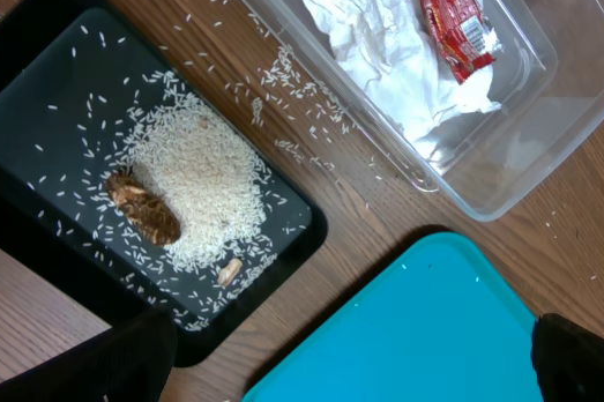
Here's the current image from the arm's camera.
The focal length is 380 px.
Quick one: gripper-relative move to the black tray at pixel (39, 79), all three components? Reply in plain English.
Answer:
I'd say 24.0 cm to the left, 2.8 cm up and 22.0 cm forward.
Where does the red wrapper at pixel (453, 13) sit, left or right, with respect to the gripper? Reply in plain English.
Answer:
Going by the photo, right.
How far must the end effector move forward until its tips are level with the red wrapper at pixel (453, 13)? Reply in plain English.
Answer:
Something like 27.6 cm.
